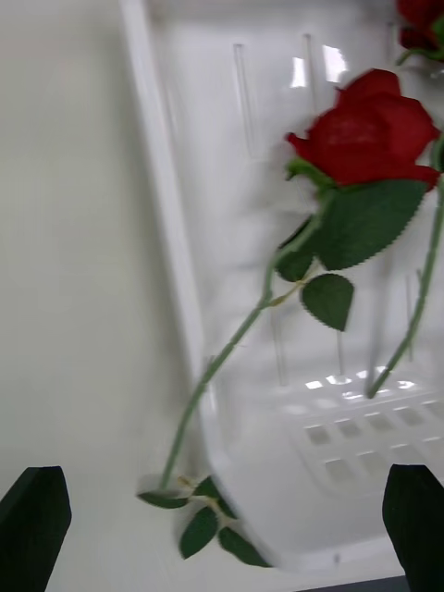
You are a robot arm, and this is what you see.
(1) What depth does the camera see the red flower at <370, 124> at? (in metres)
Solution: around 0.200m
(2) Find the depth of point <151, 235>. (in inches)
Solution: around 10.7in
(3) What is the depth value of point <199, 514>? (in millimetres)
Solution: around 321mm
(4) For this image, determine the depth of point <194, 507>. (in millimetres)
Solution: around 322mm
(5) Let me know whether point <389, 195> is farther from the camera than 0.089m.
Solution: yes
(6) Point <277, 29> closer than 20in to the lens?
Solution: yes
